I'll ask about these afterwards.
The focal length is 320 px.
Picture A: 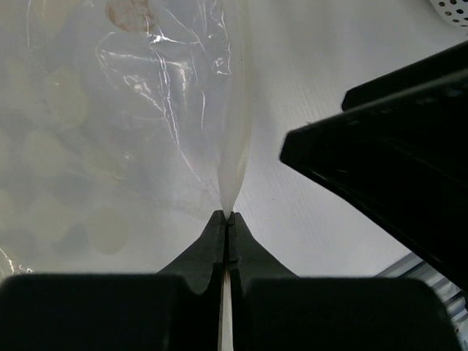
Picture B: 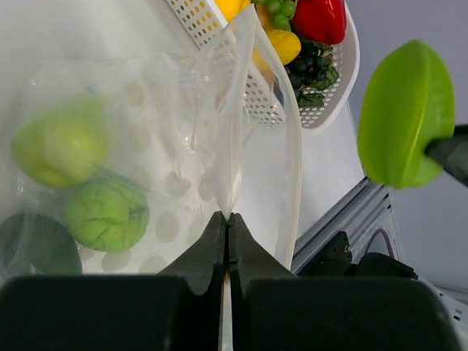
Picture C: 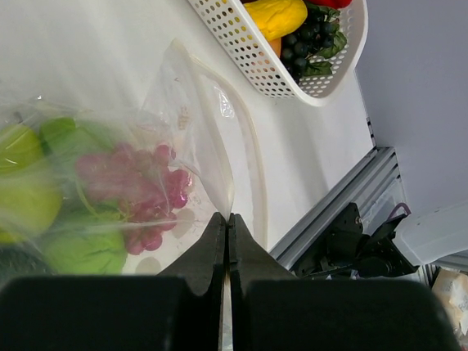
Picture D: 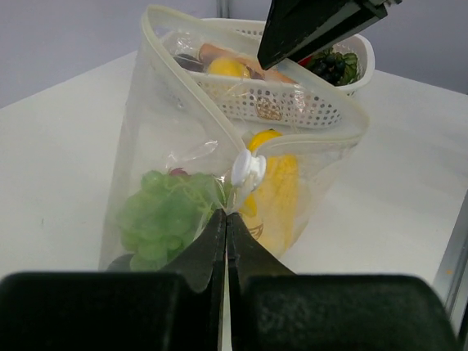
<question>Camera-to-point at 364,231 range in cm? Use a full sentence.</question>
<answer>The point at 364,231 has a depth from the camera of 36.3 cm.</answer>
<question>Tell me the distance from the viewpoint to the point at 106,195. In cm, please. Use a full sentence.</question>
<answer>The point at 106,195 appears at a camera distance of 41.0 cm.</answer>
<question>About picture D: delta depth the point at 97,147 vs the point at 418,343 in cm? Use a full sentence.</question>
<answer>Seen from the camera, the point at 97,147 lies further off than the point at 418,343 by about 45.5 cm.</answer>
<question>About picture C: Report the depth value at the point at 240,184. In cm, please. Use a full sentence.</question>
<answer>In camera coordinates, the point at 240,184 has a depth of 44.3 cm.</answer>
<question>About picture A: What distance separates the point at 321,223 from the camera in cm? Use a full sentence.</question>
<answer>The point at 321,223 has a depth from the camera of 30.5 cm.</answer>
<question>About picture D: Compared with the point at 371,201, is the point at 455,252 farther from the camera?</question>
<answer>No</answer>
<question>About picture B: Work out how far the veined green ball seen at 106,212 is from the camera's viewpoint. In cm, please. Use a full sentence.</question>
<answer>The camera is separated from the veined green ball seen at 106,212 by 27.1 cm.</answer>
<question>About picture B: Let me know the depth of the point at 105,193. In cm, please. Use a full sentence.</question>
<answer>Judging by eye, the point at 105,193 is 28.2 cm from the camera.</answer>
